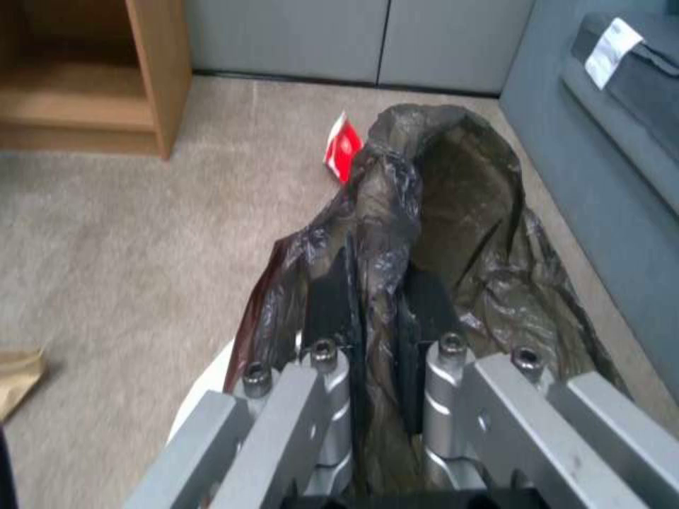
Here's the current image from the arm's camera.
- What's the z-distance of point [390, 82] from the camera, in meters? Format: JSON
- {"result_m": 1.150}
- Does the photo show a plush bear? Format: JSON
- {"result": false}
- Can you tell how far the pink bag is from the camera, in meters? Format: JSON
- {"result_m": null}
- Give a pixel on a flat brown paper bag, and its distance along the optical axis in meters. Format: JSON
- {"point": [18, 375], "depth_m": 0.508}
